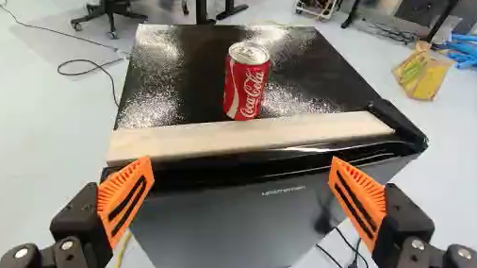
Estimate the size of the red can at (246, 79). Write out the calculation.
Physical size ≈ 11.4 cm
Edges: (244, 120), (248, 42)
Size in pixels = √((248 − 244)² + (120 − 42)²) = 78 px
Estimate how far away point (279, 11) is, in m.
2.903
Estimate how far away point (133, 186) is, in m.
0.150
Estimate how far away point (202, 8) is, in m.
2.151
